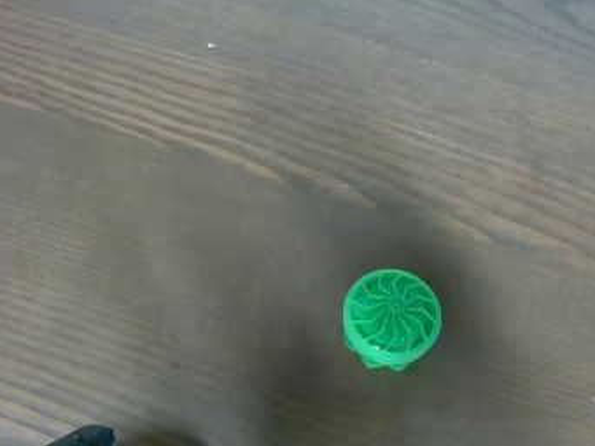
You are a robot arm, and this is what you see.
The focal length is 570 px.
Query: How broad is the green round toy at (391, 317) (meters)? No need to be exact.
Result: 0.05 meters.
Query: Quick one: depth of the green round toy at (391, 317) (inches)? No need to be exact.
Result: 12 inches.
